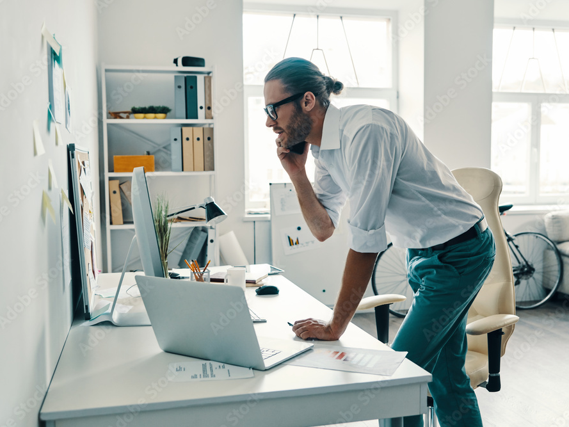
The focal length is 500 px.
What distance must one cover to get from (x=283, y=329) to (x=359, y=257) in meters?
0.29

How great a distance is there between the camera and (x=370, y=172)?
4.25ft

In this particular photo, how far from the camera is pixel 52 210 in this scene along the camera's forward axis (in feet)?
3.52

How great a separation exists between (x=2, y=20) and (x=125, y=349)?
30.6 inches

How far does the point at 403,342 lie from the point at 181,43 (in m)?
3.05

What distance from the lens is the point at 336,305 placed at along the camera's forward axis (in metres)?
1.25

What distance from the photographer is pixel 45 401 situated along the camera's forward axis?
0.92 m

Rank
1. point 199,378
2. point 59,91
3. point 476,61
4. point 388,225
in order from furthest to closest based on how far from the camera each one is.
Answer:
point 476,61, point 388,225, point 59,91, point 199,378

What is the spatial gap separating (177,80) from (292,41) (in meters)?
1.36

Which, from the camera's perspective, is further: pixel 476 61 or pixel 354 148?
pixel 476 61

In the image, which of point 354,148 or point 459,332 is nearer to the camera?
point 354,148

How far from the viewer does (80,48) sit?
226 cm

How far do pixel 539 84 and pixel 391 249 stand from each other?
231cm

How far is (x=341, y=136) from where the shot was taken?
1.43 metres

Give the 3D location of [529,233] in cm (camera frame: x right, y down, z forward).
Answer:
(221, 18, 450)

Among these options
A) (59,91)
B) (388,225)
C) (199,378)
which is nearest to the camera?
(199,378)

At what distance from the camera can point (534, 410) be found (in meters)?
2.48

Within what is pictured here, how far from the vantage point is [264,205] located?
4.30 meters

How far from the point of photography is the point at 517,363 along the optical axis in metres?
3.11

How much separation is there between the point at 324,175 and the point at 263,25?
2.90 meters

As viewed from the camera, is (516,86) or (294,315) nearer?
(294,315)

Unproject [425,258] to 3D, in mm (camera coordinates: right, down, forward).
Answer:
(422, 134, 1484)

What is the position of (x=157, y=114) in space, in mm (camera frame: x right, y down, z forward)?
(-874, -681, 3388)
